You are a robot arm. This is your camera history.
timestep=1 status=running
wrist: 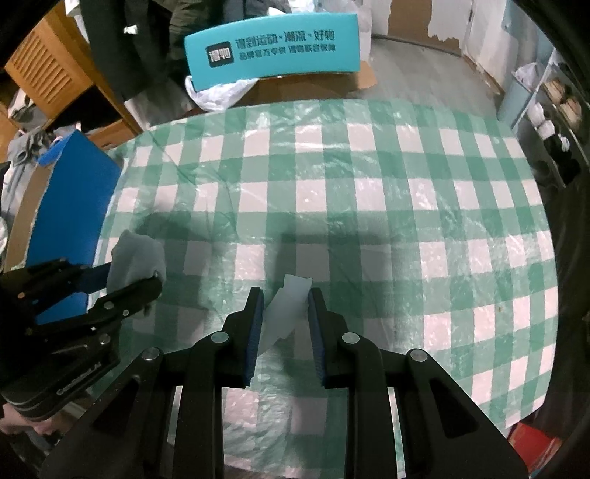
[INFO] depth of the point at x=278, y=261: 0.208 metres
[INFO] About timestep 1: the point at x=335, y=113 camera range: 0.230 metres
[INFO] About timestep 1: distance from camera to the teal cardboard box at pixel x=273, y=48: 0.316 metres
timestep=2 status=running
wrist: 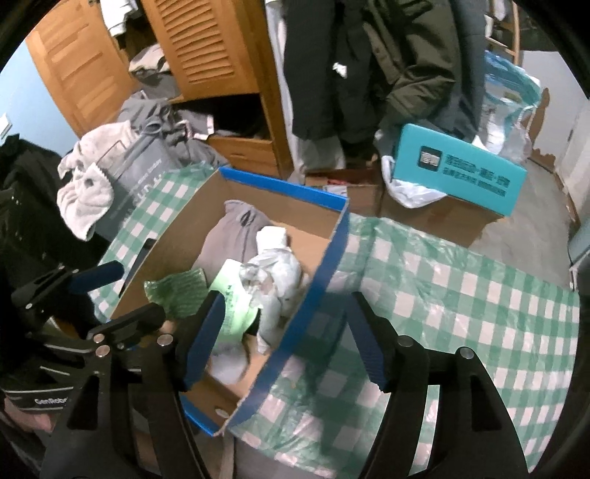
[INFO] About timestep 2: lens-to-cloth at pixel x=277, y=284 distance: 0.230 metres
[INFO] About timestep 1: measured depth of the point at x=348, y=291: 0.190 metres
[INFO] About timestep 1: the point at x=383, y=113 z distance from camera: 0.220 metres
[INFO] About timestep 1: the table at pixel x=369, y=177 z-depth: 0.216 metres
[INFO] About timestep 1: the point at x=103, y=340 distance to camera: 0.078 metres
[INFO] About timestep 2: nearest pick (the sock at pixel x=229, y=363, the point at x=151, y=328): the point at x=151, y=328
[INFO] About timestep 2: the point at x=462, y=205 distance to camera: 0.430 metres
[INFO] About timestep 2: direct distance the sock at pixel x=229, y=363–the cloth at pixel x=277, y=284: 0.149 metres
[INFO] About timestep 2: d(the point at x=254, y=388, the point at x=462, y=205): 0.572 metres
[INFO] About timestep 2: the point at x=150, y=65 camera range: 0.640 metres
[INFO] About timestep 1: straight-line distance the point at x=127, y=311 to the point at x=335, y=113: 0.273 metres
